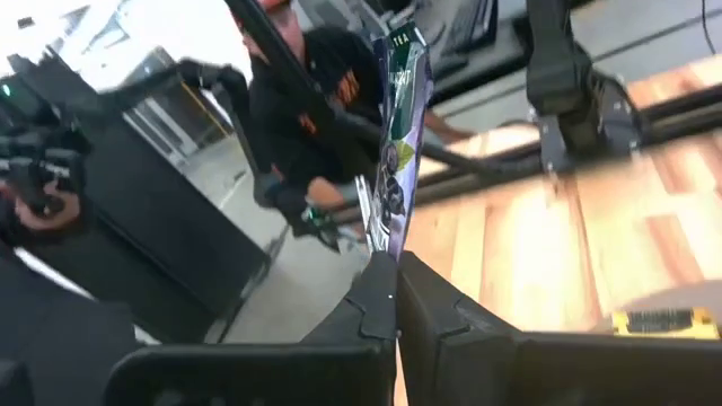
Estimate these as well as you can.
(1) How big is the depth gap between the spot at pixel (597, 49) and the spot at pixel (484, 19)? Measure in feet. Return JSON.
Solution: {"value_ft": 4.5}
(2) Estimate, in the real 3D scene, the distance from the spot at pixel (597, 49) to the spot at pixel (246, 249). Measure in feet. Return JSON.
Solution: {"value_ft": 8.9}
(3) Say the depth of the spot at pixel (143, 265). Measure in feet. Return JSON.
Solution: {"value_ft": 6.9}
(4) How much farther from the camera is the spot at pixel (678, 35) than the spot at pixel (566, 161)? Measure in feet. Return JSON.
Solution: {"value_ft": 4.7}
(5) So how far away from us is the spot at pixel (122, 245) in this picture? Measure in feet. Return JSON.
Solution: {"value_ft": 6.7}
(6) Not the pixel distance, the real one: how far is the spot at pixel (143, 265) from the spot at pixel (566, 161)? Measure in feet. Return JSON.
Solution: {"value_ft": 7.3}
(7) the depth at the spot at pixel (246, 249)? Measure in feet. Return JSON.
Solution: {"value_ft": 8.5}
